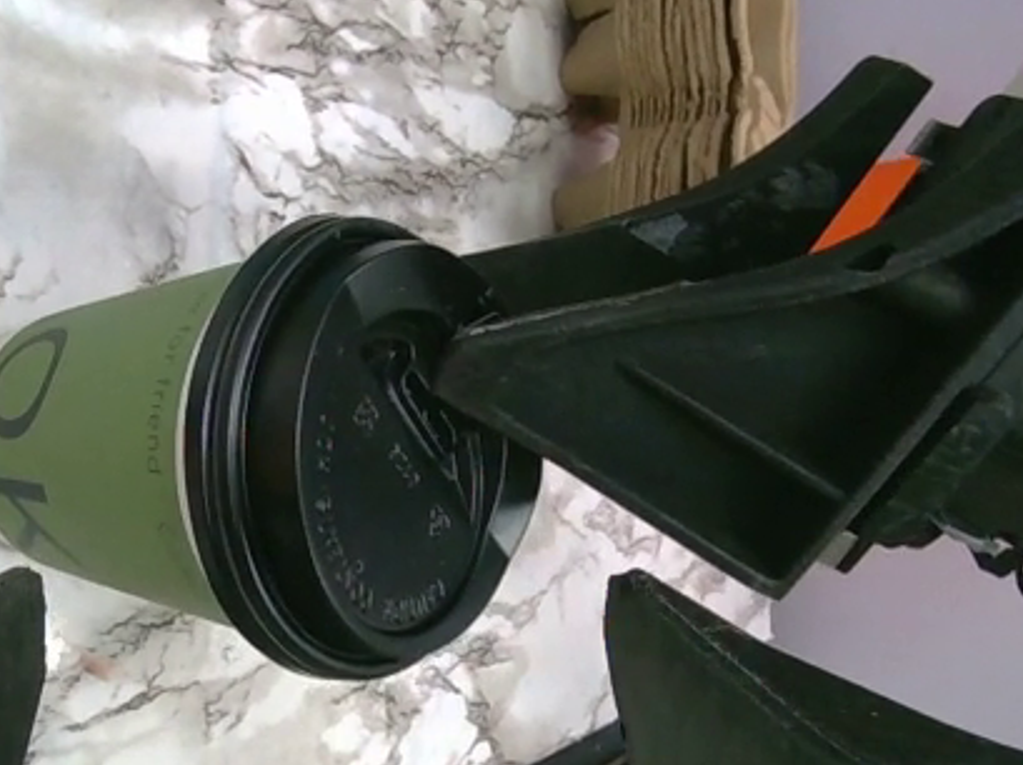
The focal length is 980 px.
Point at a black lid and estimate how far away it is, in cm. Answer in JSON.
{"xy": [363, 516], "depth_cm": 17.3}
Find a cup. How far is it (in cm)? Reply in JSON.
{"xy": [223, 443], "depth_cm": 15.8}
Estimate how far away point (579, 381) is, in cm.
19.1
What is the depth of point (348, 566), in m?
0.168
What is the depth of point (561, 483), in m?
0.486
